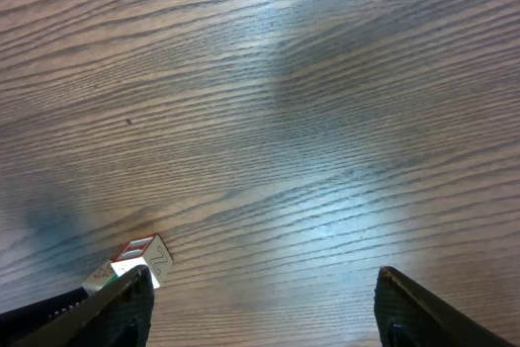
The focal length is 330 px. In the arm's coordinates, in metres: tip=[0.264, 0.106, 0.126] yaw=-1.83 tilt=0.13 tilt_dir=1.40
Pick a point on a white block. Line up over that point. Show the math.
White block: pixel (145, 251)
Going straight down, the gripper lands at: (289, 130)
Error right in the picture ≈ -0.106 m
Error up in the picture ≈ -0.096 m
Picture right, in the arm's axes = (cos(yaw), sin(yaw)) = (cos(-1.83), sin(-1.83)) = (-0.256, -0.967)
Picture up, in the arm's axes = (-sin(yaw), cos(yaw)) = (0.967, -0.256)
Move = error right × picture right + error up × picture up = -0.106 × (-0.256, -0.967) + (-0.096) × (0.967, -0.256) = (-0.066, 0.127) m
Goal = tip + move = (0.264, 0.106) + (-0.066, 0.127) = (0.198, 0.233) m
Distance to move = √((-0.066)² + 0.127²) = 0.143 m
Lined up before the move (within 0.02 m)? 0.143 ≥ 0.02, so no
